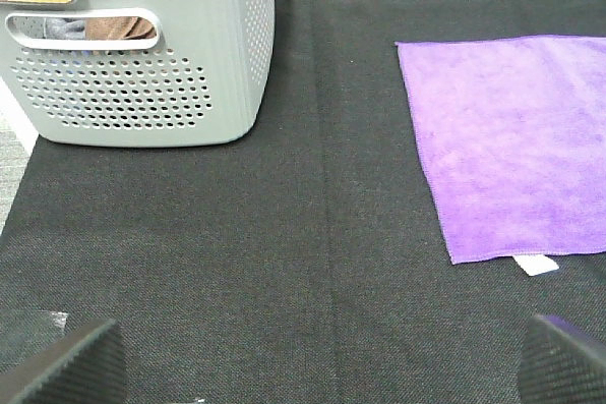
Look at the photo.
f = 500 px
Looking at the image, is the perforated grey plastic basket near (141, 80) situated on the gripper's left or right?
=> left
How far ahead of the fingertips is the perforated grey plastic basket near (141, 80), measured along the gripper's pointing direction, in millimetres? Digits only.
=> 370
